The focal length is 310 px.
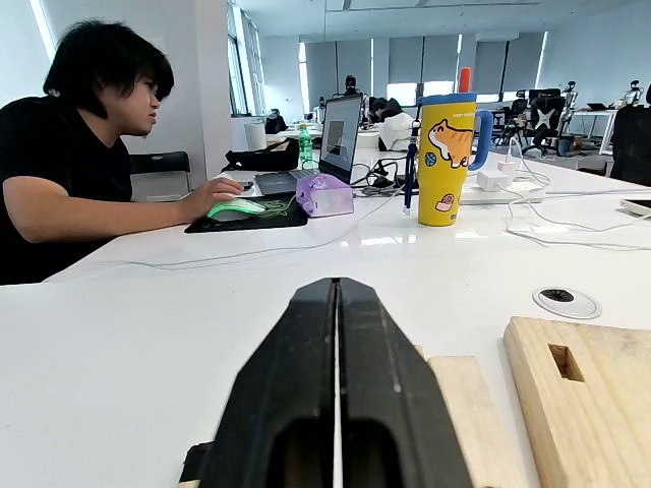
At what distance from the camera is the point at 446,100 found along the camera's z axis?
0.473 metres

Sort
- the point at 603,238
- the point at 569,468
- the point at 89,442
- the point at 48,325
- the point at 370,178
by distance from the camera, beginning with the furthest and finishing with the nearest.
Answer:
the point at 370,178, the point at 603,238, the point at 48,325, the point at 89,442, the point at 569,468

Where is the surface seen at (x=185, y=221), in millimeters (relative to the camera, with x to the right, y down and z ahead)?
(-310, -94, 652)

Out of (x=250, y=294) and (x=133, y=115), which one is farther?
(x=133, y=115)

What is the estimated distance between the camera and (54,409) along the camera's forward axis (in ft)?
0.755

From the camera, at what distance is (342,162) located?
36.51 inches

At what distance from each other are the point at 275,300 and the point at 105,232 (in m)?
0.444

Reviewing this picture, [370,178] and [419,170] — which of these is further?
[370,178]

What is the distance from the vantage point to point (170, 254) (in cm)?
49.9

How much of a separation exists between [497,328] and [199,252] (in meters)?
0.429

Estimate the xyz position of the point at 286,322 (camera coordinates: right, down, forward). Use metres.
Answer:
(-0.011, 0.013, 0.071)

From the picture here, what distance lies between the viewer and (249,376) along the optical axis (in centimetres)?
6.0

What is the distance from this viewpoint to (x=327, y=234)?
546 millimetres

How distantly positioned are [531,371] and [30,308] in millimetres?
521

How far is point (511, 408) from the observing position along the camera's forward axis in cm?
21.0

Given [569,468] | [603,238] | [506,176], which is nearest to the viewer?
[569,468]

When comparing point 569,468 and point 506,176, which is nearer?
point 569,468

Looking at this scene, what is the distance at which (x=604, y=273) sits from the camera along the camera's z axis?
36.6 cm

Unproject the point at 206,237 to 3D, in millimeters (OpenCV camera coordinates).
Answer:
(-229, -52, 565)

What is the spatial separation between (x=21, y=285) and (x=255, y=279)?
329 millimetres

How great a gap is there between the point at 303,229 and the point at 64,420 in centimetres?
42.3

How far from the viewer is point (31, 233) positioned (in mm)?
519

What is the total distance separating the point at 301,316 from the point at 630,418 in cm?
21.6
